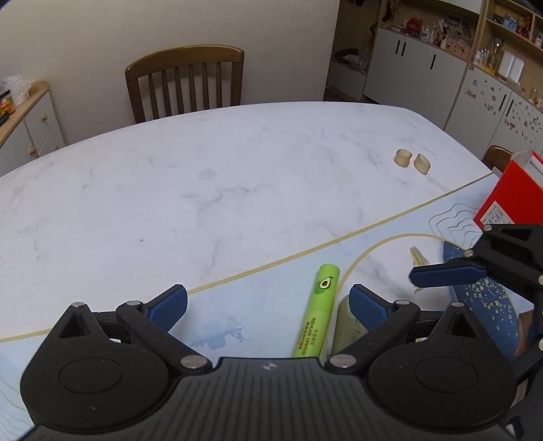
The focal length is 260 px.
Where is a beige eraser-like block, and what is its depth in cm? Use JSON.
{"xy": [343, 329], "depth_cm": 15.7}
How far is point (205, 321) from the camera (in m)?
0.168
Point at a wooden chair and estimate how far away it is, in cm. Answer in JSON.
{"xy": [185, 58], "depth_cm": 74.8}
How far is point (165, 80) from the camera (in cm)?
78.7
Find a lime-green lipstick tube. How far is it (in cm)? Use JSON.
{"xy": [322, 315], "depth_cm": 16.2}
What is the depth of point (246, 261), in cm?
20.5
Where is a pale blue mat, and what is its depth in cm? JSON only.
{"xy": [238, 305], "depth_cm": 17.9}
